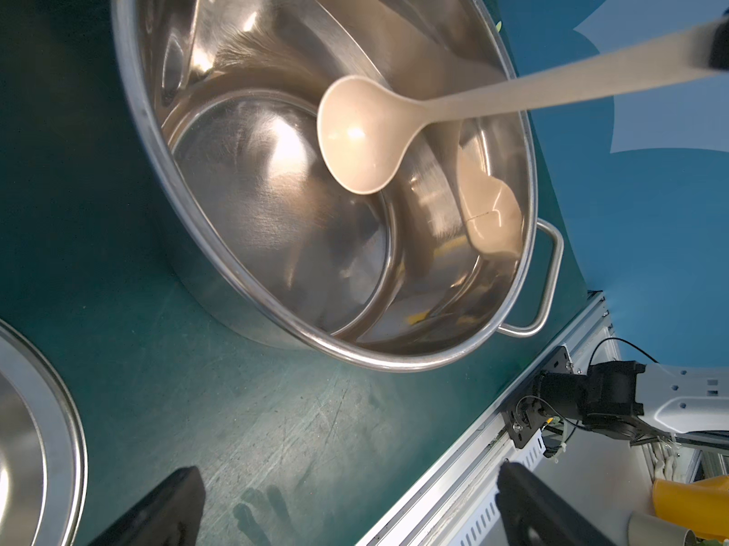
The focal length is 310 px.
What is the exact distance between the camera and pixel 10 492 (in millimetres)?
170

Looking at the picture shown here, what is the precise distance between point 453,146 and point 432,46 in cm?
7.7

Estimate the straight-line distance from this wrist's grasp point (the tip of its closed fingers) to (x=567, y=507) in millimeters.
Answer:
56

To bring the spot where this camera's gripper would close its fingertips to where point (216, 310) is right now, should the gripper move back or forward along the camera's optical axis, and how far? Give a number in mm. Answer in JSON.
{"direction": "forward", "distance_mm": 151}

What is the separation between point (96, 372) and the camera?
8.09 inches

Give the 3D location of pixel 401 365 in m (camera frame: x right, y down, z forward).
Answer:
(0.016, 0.039, 0.136)

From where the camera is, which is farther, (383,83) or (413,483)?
(413,483)

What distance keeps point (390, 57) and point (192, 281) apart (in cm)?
24.1

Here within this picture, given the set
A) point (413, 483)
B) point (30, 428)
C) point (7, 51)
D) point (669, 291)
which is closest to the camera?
point (30, 428)

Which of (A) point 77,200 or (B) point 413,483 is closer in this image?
(A) point 77,200

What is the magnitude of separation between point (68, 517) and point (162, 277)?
0.521 ft

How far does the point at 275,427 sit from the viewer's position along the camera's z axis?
26.9 cm

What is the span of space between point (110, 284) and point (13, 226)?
6.2 cm

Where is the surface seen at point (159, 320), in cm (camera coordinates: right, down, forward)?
(-16.1, 3.5, 23.1)

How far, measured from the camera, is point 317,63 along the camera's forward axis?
285 millimetres

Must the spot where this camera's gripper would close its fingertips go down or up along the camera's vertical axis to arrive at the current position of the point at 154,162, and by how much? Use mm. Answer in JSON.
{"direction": "up", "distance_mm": 89}

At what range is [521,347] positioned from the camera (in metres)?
0.493

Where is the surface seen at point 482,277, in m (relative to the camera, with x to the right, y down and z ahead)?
(0.098, 0.005, 0.261)

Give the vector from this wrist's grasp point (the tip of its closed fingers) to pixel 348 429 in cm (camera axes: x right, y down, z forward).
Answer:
(-1.3, 9.7, 21.7)

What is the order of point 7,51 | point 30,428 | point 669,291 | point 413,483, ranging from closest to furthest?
point 30,428 → point 7,51 → point 413,483 → point 669,291

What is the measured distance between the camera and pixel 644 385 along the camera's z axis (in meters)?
0.369

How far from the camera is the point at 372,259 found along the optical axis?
0.352m

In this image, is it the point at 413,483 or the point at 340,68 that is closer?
the point at 340,68

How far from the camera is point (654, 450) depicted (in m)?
0.678

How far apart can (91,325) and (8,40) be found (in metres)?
0.191

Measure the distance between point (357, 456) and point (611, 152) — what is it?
0.639m

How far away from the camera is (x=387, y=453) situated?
332mm
